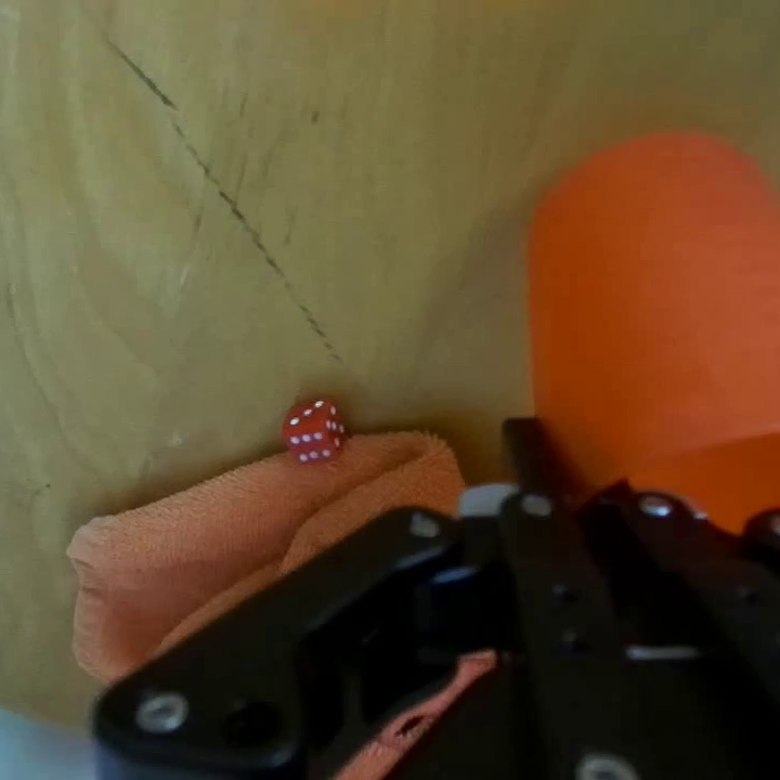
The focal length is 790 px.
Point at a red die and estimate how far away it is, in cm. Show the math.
Location: (314, 429)
Opposite edges: (303, 402), (322, 460)
Size in the image = sqrt((322 - 303)^2 + (460 - 402)^2) = 61 px
Real size ≈ 2.0 cm
Depth = focal length * real size / size in the image = 790 * 2.0 / 61 = 25.9 cm
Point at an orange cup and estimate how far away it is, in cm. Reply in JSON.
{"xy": [699, 315], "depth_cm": 14.9}
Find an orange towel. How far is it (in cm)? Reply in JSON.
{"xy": [244, 564], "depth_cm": 29.1}
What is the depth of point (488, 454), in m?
0.26
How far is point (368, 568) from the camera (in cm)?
10.9
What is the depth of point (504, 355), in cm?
24.1
